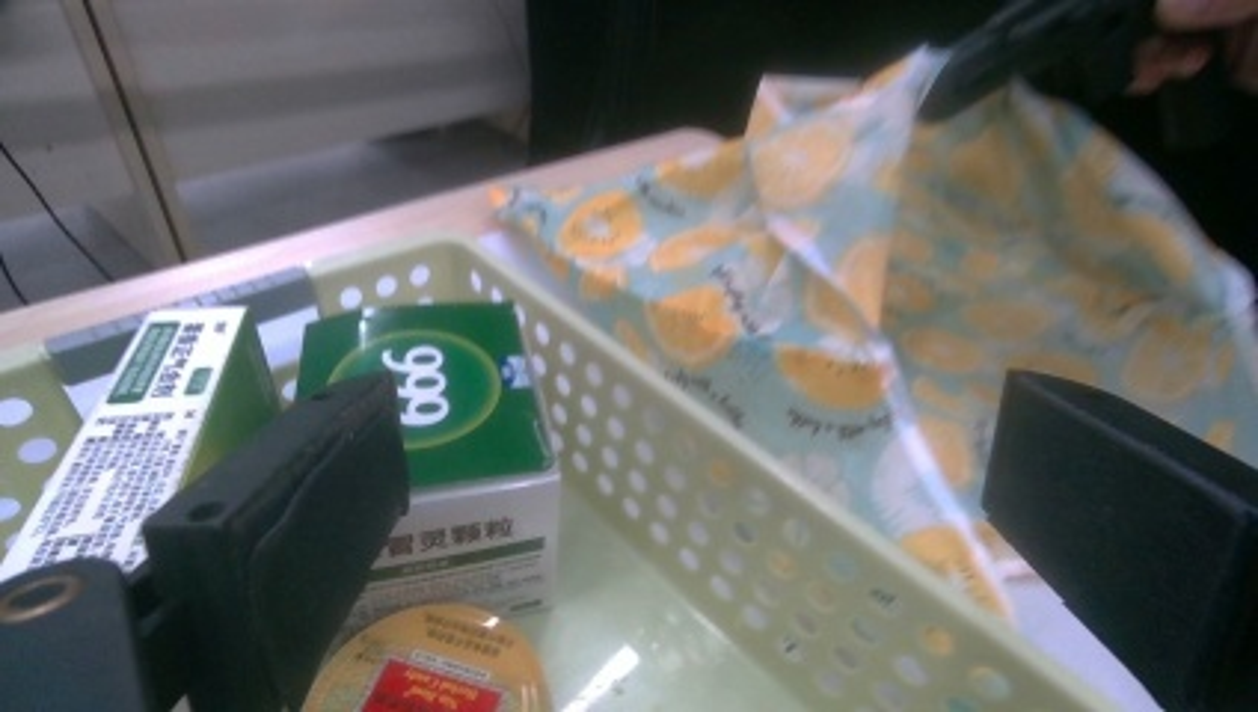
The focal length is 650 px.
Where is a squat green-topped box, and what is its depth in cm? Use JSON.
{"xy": [470, 553], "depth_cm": 19.8}
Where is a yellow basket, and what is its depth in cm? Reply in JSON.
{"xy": [740, 603], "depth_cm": 22.4}
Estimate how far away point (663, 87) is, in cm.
127.0
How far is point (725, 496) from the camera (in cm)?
21.0
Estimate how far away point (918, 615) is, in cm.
17.3
